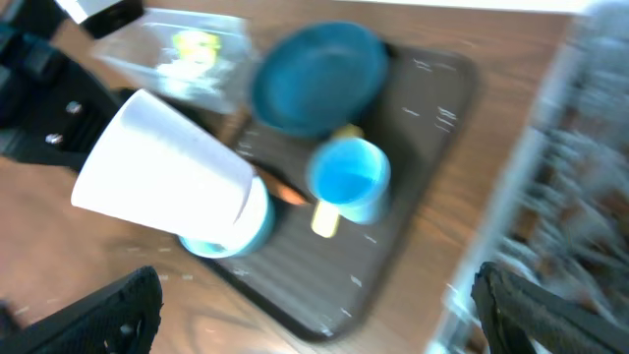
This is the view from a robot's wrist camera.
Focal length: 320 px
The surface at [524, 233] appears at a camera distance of 12.4 inches.
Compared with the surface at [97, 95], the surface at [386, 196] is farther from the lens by 7.3 inches.
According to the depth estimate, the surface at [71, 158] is 7.7 inches from the camera.
